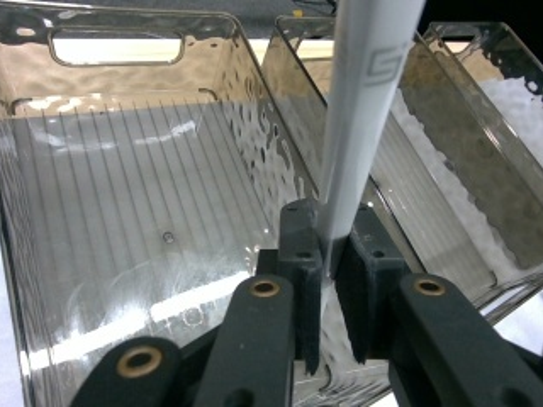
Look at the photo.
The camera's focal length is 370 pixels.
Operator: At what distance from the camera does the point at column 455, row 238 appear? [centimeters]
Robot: It's about 33.7 cm away.
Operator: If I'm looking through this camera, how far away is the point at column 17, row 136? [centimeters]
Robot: It's 25.0 cm away.
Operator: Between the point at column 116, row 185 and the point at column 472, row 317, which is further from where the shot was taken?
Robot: The point at column 116, row 185 is further away.
